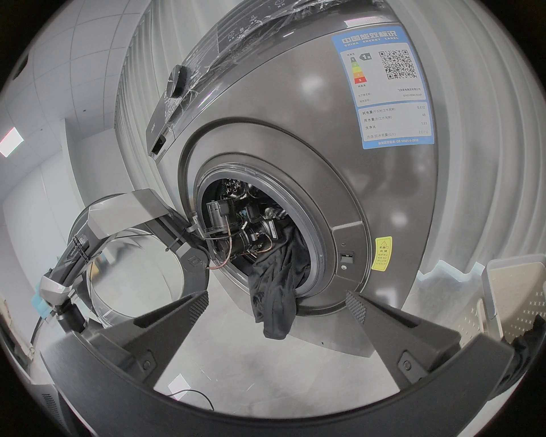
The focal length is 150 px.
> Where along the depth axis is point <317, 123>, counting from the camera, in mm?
Depth: 125 mm.
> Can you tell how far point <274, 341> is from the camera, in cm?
48.5 cm, roughly.
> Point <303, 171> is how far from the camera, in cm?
Close to 16.6 cm.
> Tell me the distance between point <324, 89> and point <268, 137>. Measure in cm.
They're about 8.3 cm apart.
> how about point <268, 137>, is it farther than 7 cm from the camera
Yes.
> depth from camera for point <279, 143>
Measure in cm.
Depth: 16.1 cm.
